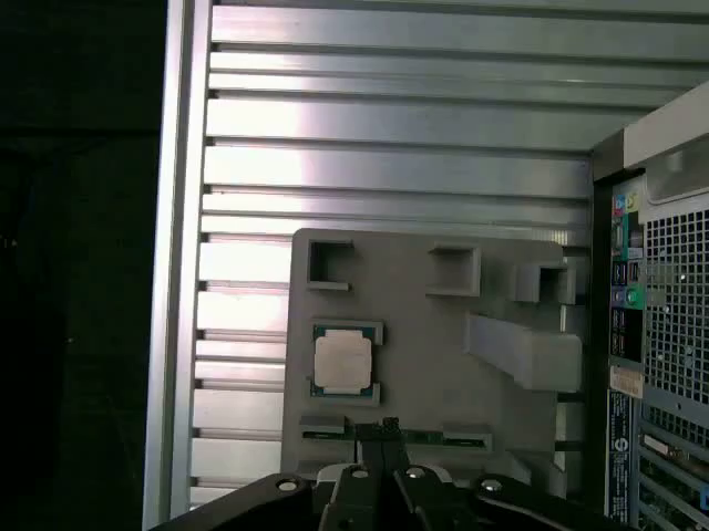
Depth check: which is nearer the camera, the point at x=651, y=367 or the point at x=90, y=408?
A) the point at x=651, y=367 B) the point at x=90, y=408
A) the point at x=651, y=367
Can you tell if the point at x=106, y=214 is more than 200 cm away from the camera?
A) Yes B) No
B) No
How far from the point at x=668, y=120 is the chip at x=341, y=361?
A) 56.0 cm B) 26.6 cm
B) 26.6 cm
In terms of depth, which comes first from the camera: the point at x=668, y=120 or the point at x=215, y=93?
A) the point at x=668, y=120 B) the point at x=215, y=93
A) the point at x=668, y=120
Checking: how far is the chip at x=341, y=361 from my camera right now?
A) 20.2 cm B) 92.8 cm C) 33.6 cm D) 55.8 cm
C) 33.6 cm
Please determine how far apart the point at x=255, y=89 and the point at x=215, y=93 are.
A) 3.4 cm B) 7.4 cm C) 0.7 cm D) 1.6 cm
A) 3.4 cm
Length of the straight line joining the point at x=90, y=408 and the point at x=651, y=367?
A) 132.7 cm B) 77.9 cm
A) 132.7 cm
What's the z-distance of the point at x=255, y=89 from the camera?
A) 19.2 cm B) 36.5 cm
B) 36.5 cm
